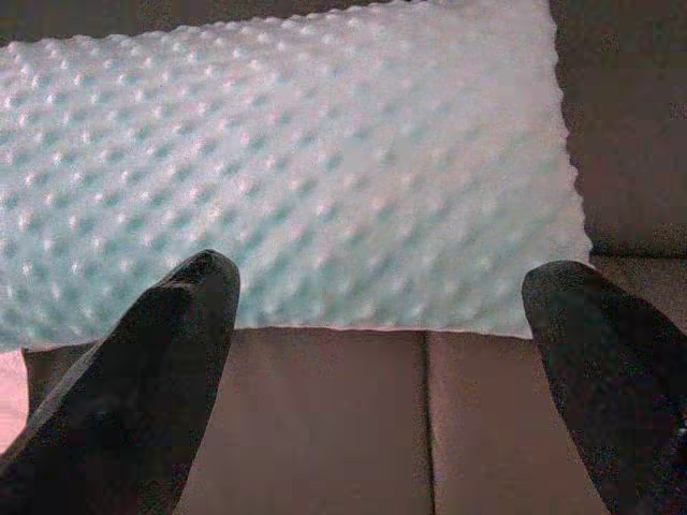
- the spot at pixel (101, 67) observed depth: 253 mm
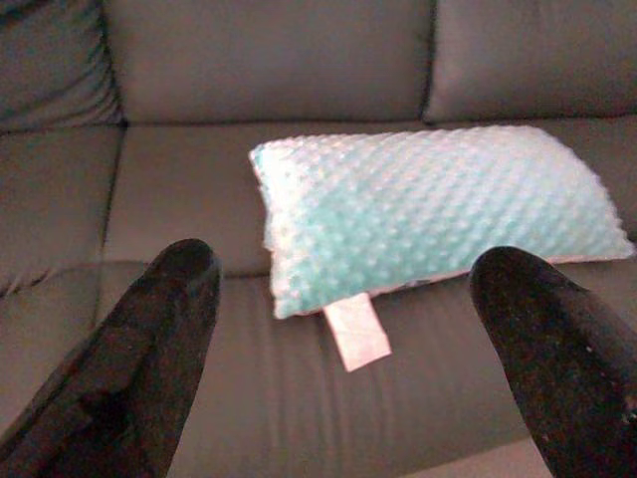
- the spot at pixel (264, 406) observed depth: 360 mm
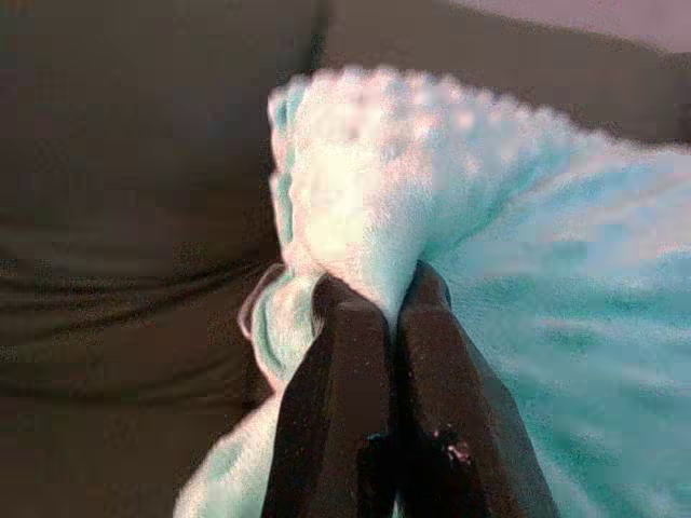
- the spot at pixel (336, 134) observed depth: 128 mm
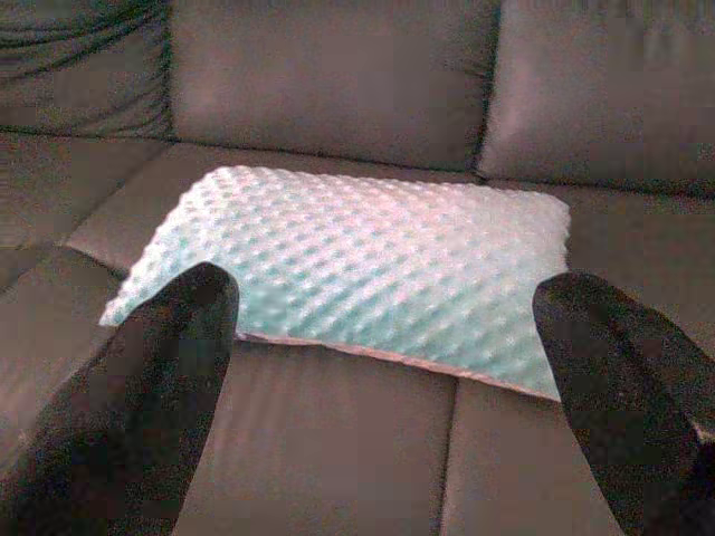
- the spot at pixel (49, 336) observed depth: 467 mm
